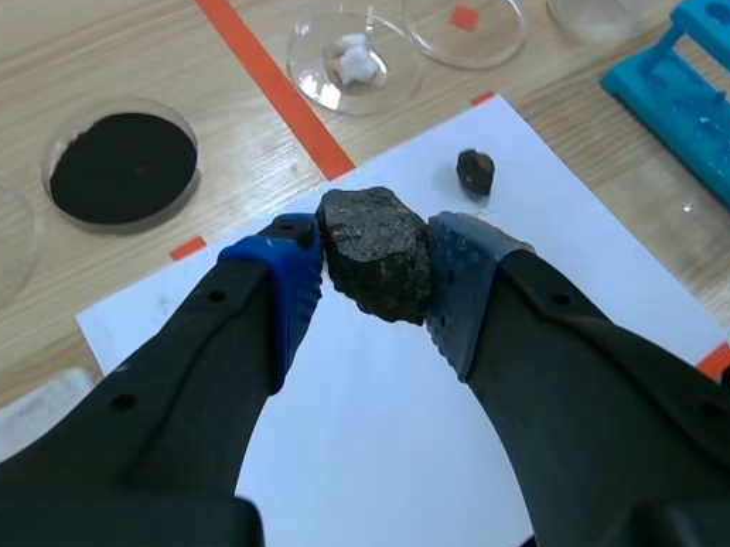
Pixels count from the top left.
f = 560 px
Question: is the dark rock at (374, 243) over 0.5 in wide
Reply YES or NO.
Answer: YES.

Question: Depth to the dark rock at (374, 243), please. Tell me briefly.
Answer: Around 5.7 in.

